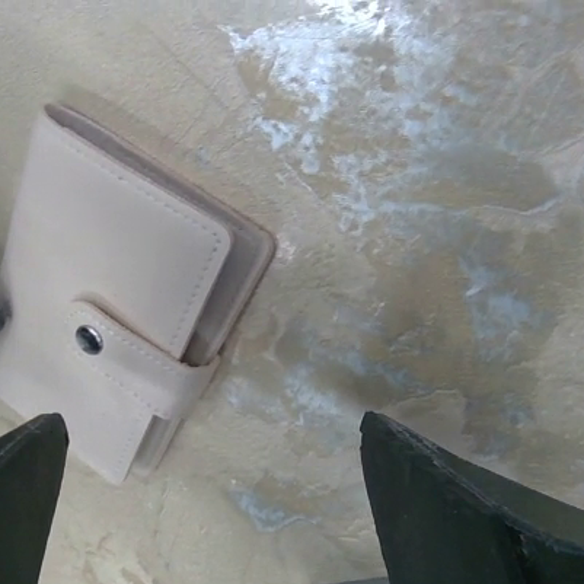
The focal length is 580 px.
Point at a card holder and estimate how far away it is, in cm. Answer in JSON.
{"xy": [131, 273], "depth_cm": 16.1}
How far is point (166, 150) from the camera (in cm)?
16.3
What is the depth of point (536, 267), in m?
0.131
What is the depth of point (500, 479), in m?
0.097
